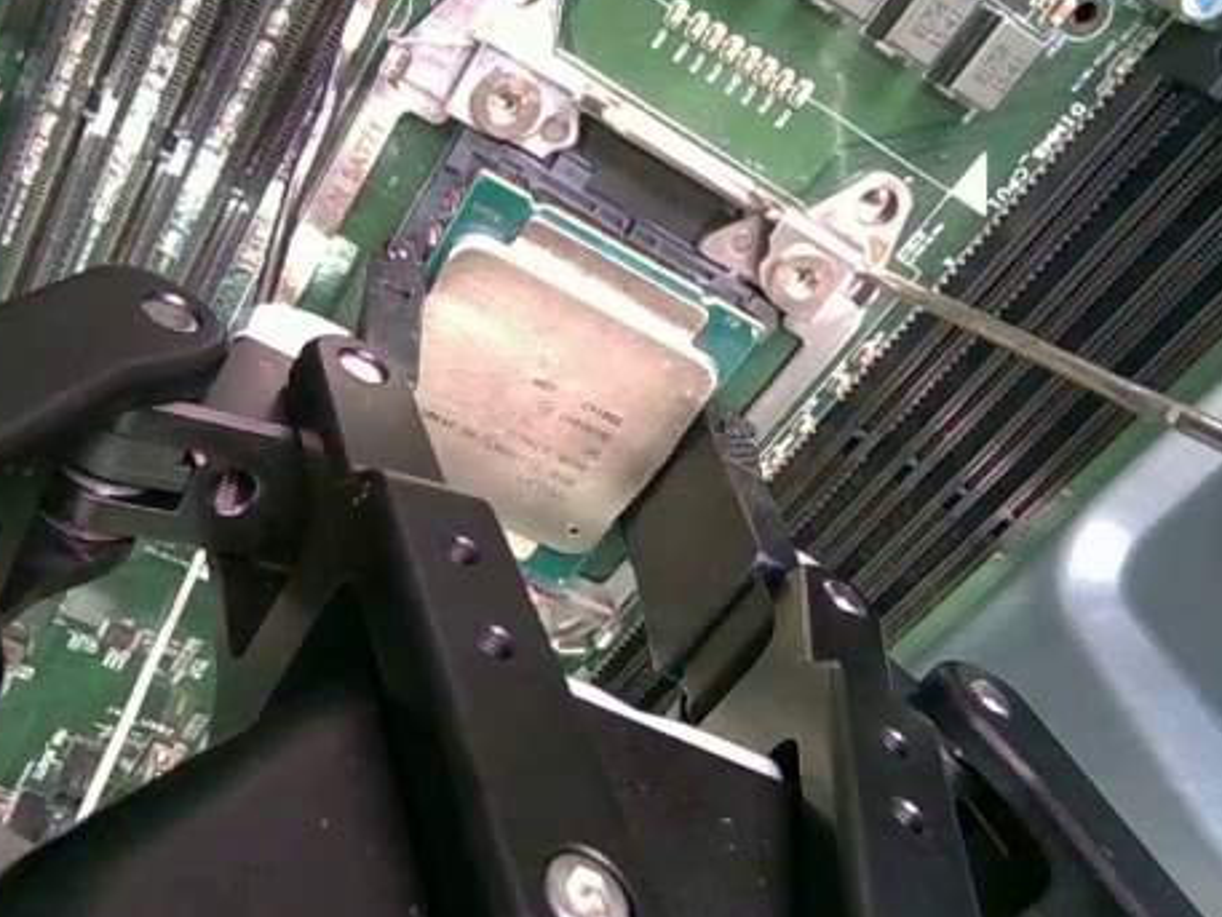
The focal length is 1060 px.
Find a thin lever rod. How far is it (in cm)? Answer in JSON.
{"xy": [1065, 364], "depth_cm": 10.9}
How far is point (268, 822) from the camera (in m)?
0.06
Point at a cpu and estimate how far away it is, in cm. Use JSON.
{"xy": [589, 359], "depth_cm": 14.2}
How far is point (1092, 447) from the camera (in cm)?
16.1
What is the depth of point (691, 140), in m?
0.14
